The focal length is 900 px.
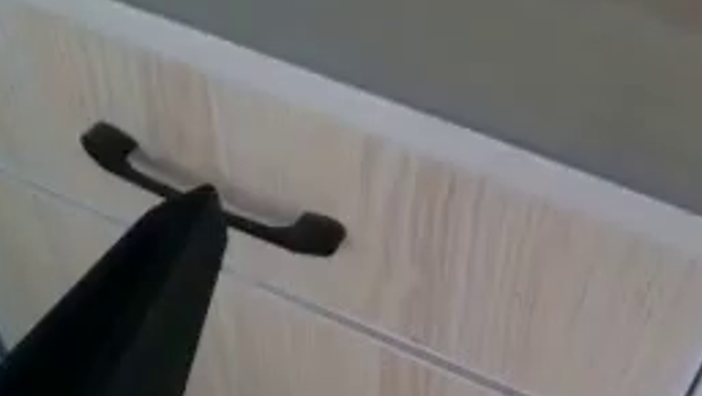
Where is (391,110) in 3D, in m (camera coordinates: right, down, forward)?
(0.017, -0.033, 0.346)

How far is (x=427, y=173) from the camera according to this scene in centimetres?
33.9

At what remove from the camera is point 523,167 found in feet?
1.07

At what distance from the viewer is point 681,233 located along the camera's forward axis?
1.010 ft

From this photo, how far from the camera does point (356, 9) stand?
38.1cm

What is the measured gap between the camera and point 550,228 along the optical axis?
0.33 m

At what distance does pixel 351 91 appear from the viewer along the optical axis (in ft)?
1.16

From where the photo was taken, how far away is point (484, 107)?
0.35 metres

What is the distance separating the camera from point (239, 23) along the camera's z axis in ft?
1.23

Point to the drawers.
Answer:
(432, 304)

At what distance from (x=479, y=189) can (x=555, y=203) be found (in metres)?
0.03

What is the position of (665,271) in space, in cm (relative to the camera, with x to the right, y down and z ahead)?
(11.6, 2.7, 31.4)
